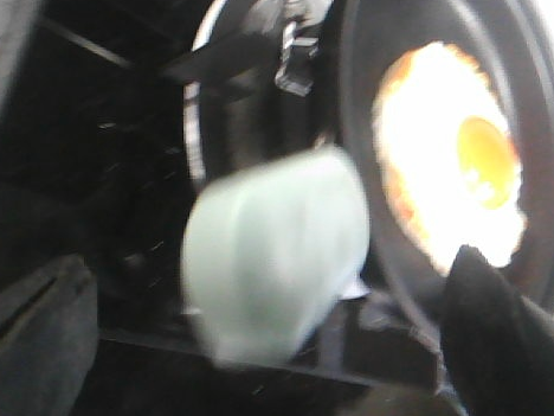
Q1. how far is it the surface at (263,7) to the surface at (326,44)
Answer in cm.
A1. 7.9

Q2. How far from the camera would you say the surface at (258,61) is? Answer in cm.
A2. 18.7

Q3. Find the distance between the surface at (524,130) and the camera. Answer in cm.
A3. 27.8

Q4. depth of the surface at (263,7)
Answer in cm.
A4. 24.8

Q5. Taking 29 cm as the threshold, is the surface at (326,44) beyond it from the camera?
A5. no

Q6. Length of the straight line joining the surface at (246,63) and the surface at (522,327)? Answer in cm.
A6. 13.1

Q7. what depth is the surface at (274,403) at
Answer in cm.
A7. 25.0

